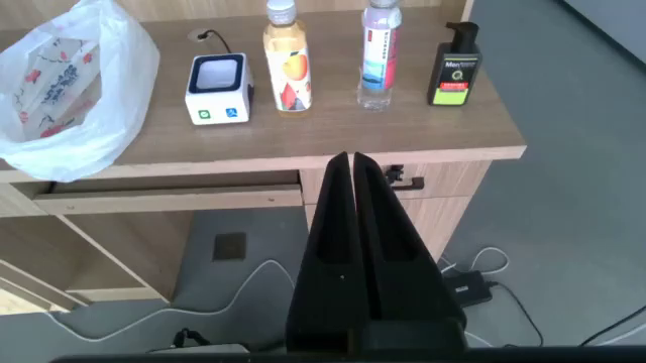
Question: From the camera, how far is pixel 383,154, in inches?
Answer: 20.0 in

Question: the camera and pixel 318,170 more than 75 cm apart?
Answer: No

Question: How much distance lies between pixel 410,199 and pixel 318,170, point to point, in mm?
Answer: 211 mm

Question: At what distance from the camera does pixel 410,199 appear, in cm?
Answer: 63.8 cm

